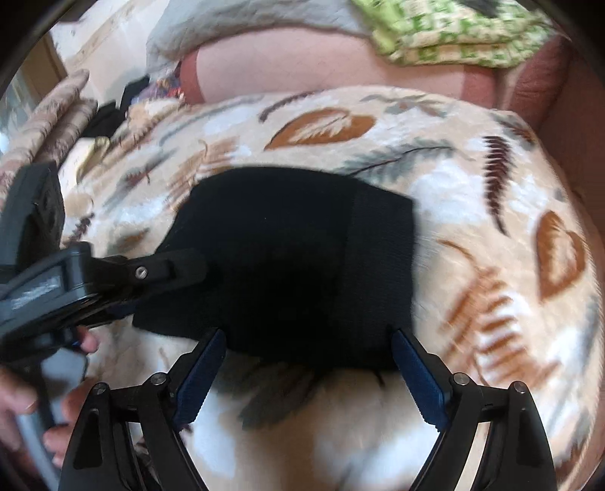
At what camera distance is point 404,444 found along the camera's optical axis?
11.1 cm

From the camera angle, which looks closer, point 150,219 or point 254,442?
point 254,442

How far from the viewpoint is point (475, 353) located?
0.427ft

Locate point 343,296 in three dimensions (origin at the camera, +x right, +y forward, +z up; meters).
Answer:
(0.023, 0.138, -0.017)

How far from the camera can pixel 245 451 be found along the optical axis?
12.6cm

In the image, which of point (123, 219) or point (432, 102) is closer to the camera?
point (123, 219)

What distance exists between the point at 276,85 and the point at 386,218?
1.531 ft

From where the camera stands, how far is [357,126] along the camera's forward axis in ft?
0.915

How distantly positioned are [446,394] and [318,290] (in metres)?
0.094

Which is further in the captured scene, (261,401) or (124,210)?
(124,210)

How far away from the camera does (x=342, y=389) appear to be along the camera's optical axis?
0.141 m

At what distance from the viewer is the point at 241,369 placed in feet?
0.516

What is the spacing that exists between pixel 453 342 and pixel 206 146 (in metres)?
0.387

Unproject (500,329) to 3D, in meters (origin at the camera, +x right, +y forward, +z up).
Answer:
(0.160, 0.136, -0.050)

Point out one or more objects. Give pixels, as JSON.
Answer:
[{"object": "pink sofa", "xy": [321, 64]}, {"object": "green patterned cloth", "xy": [446, 33]}]

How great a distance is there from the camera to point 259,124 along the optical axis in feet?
1.026

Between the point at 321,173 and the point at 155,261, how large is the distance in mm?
132

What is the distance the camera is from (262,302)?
14.3 cm
